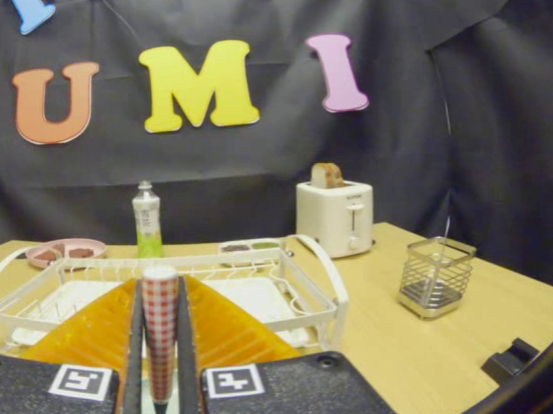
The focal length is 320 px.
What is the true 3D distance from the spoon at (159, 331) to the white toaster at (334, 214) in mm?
578
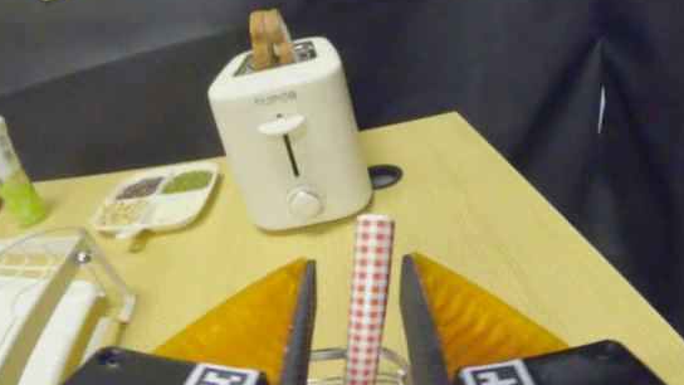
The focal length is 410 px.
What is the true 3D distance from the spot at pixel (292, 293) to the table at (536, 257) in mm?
225
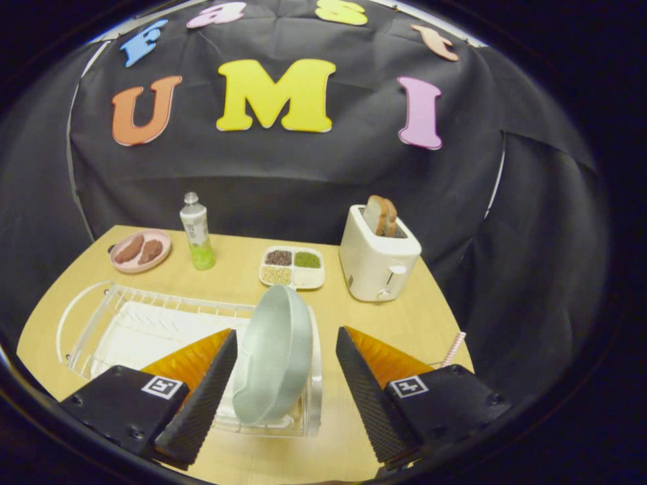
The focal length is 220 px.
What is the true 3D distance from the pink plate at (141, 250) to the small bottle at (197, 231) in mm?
259
